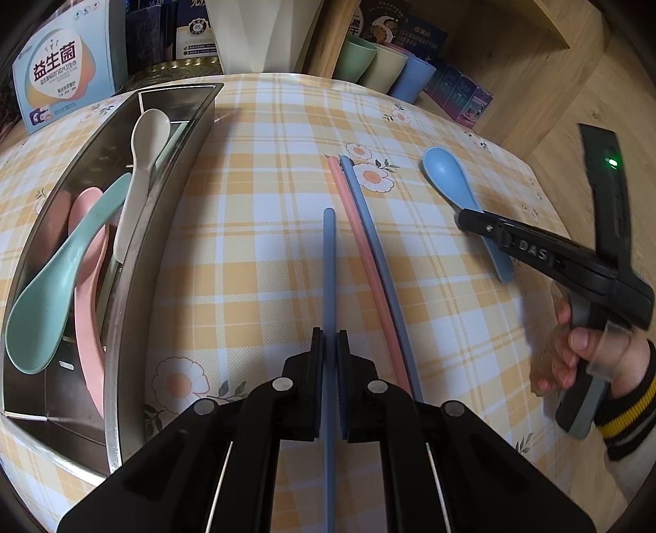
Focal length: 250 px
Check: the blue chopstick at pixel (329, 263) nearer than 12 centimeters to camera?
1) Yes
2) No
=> 2) No
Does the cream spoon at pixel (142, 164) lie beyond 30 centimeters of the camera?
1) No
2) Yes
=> 1) No
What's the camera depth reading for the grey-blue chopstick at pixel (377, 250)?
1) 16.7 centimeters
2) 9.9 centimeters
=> 1) 16.7 centimeters
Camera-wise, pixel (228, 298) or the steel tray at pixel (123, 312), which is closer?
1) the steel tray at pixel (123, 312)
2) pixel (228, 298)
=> 1) the steel tray at pixel (123, 312)
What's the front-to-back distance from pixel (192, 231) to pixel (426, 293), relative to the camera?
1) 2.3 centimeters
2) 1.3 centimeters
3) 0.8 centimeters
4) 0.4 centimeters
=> 1) 2.3 centimeters
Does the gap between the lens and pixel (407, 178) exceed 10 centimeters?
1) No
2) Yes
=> 2) Yes
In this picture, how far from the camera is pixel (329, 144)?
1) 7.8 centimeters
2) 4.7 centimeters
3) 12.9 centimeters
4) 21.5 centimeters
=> 4) 21.5 centimeters
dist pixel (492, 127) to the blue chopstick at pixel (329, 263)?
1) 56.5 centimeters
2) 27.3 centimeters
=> 1) 56.5 centimeters
